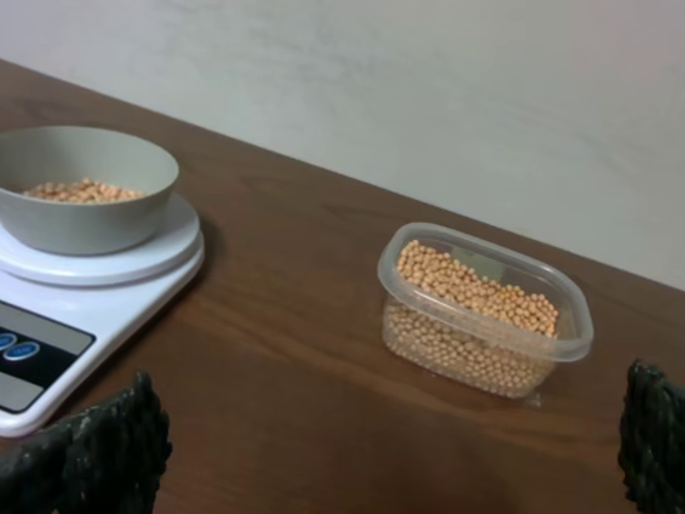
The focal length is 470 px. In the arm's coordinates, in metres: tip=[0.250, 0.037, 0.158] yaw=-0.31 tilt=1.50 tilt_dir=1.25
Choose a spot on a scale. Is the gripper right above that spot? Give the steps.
Scale: at (47, 321)
Where the gripper would land: below the image
Offset right in the image ≈ -0.170 m
Offset up in the image ≈ 0.148 m
Image right, in the arm's axes = (cos(yaw), sin(yaw)) = (cos(-0.31), sin(-0.31)) = (0.952, -0.305)
Image up, in the arm's axes = (-sin(yaw), cos(yaw)) = (0.305, 0.952)
Move = offset right × image right + offset up × image up = -0.170 × (0.952, -0.305) + 0.148 × (0.305, 0.952) = (-0.117, 0.193) m
Goal = tip + move = (0.250, 0.037) + (-0.117, 0.193) = (0.133, 0.230) m
Length of the move = √((-0.117)² + 0.193²) = 0.226 m
Lined up (within 0.02 m)? 0.226 ≥ 0.02, so no
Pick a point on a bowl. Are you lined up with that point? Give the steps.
Bowl: at (72, 186)
Where the gripper would land: below the image
Offset right in the image ≈ -0.218 m
Offset up in the image ≈ 0.259 m
Image right, in the arm's axes = (cos(yaw), sin(yaw)) = (cos(-0.31), sin(-0.31)) = (0.952, -0.305)
Image up, in the arm's axes = (-sin(yaw), cos(yaw)) = (0.305, 0.952)
Move = offset right × image right + offset up × image up = -0.218 × (0.952, -0.305) + 0.259 × (0.305, 0.952) = (-0.129, 0.313) m
Goal = tip + move = (0.250, 0.037) + (-0.129, 0.313) = (0.121, 0.350) m
Length of the move = √((-0.129)² + 0.313²) = 0.339 m
Lined up (within 0.02 m)? 0.339 ≥ 0.02, so no
